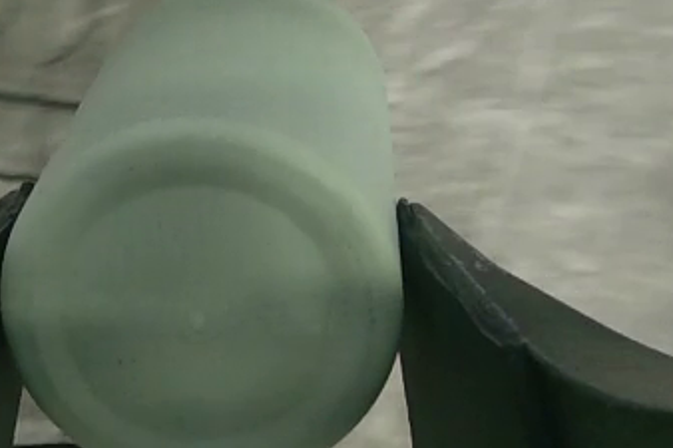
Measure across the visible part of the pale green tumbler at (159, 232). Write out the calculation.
True span ~ 5.7 cm
Edge pixels: (8, 242), (393, 217)
Span in pixels = sqrt((393 - 8)**2 + (242 - 217)**2) = 386 px
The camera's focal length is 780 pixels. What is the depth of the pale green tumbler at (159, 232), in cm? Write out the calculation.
Distance from the camera = focal length * true span / span in pixels = 780 * 5.7 / 386 = 11.5 cm
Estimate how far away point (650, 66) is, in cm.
56.5
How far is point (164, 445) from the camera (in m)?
0.116
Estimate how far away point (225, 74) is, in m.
0.124
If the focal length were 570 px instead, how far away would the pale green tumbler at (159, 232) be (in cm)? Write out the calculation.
Distance from the camera = focal length * true span / span in pixels = 570 * 5.7 / 386 = 8.4 cm
